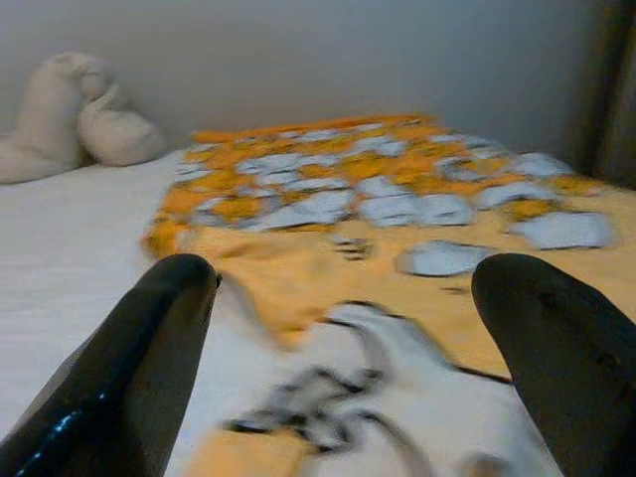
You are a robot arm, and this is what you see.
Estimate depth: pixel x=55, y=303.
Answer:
51.9 cm
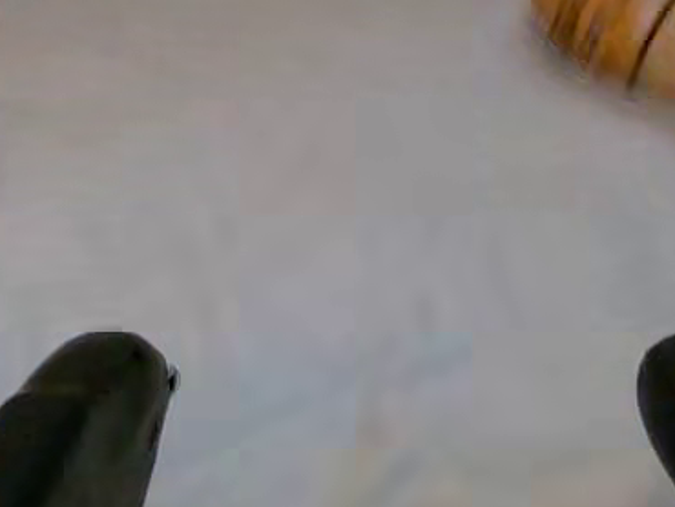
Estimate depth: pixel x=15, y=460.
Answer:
6.6 cm
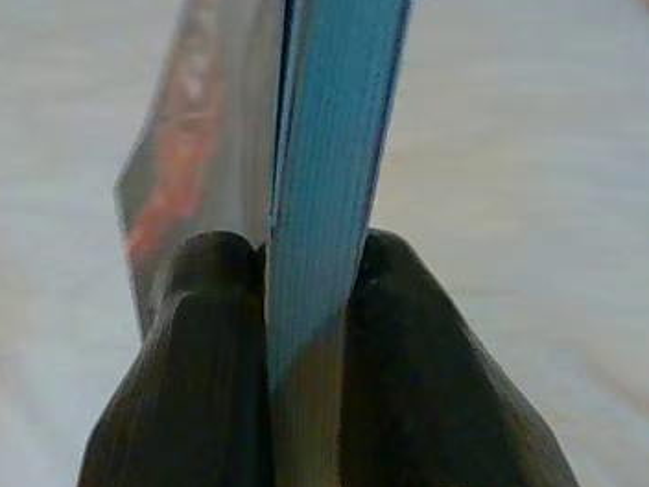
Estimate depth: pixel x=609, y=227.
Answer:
39.3 cm
